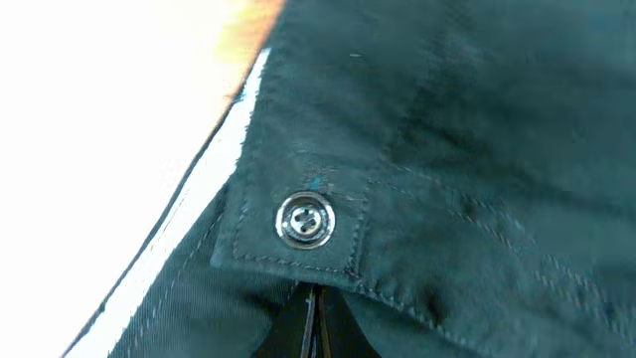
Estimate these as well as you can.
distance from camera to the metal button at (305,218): 0.095 m.
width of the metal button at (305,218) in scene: 0.017 m.
